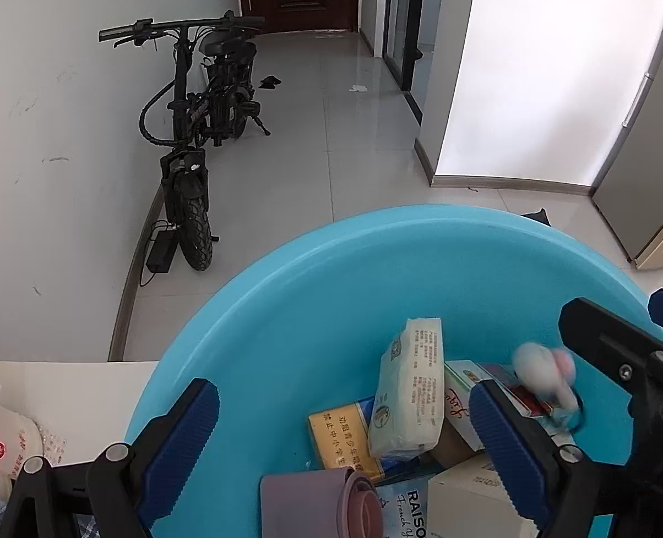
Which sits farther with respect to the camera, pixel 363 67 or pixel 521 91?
pixel 363 67

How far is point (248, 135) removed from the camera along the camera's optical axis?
1728mm

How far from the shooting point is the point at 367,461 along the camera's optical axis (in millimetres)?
177

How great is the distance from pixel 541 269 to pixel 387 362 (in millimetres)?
105

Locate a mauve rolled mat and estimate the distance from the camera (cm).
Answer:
[318, 522], 13.3 cm

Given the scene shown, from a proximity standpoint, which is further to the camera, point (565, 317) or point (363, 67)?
point (363, 67)

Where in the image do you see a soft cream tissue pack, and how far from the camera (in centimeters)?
(408,390), 15.8 centimeters

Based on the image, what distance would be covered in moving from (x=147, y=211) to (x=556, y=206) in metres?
1.915

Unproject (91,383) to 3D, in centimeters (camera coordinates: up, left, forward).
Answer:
(-9.6, 21.3, 23.0)

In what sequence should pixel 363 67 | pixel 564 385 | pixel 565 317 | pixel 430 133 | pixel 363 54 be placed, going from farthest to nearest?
pixel 363 54 → pixel 363 67 → pixel 430 133 → pixel 564 385 → pixel 565 317

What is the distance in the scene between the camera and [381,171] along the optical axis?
4.951ft

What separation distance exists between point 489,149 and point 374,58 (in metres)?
1.776

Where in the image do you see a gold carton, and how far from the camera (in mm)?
[340, 439], 185 mm

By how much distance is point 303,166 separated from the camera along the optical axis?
1.539 m

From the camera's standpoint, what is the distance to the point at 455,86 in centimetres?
105.8

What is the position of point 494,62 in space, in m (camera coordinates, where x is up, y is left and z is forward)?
(0.759, -0.576, 0.956)

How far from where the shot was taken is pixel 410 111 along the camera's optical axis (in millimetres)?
1875

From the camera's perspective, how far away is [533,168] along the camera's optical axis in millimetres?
1358

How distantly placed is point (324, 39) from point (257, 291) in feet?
11.745

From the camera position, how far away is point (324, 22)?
290.5cm
